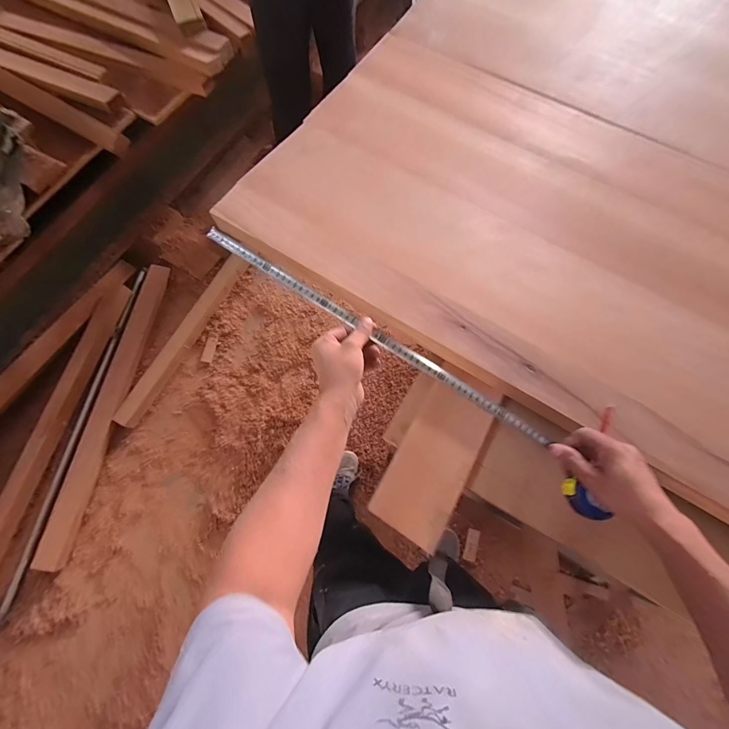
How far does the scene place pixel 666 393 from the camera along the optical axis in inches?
25.08

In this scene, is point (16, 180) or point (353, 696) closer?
point (353, 696)

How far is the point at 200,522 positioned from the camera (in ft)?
4.359

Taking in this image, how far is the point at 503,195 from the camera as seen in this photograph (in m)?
0.758

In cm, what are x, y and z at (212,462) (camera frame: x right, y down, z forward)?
(-62.4, 40.5, 142.4)

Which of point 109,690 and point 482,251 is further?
point 109,690

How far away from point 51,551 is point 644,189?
2.153 metres

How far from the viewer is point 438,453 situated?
654 mm

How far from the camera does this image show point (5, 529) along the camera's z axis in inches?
50.74

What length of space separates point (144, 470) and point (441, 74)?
1.701 metres

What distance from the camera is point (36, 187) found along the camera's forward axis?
1.205 metres

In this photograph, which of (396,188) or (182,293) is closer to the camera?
(396,188)

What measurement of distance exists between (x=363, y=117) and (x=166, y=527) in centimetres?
153.9

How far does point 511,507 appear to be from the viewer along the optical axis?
26.11 inches

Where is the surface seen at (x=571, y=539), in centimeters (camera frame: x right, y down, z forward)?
(38.0, 32.0, 63.3)

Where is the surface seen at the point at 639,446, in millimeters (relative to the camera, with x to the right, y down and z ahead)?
(477, 143, 600)

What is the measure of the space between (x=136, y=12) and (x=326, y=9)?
0.798 m

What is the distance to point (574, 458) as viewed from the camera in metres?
0.453

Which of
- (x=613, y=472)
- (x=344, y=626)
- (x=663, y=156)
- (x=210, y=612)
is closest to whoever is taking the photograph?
(x=210, y=612)

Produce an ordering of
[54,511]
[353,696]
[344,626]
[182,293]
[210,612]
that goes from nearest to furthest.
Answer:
[353,696], [210,612], [344,626], [54,511], [182,293]

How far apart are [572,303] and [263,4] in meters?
1.510

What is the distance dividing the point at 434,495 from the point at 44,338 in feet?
5.753

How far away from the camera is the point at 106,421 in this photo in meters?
1.453
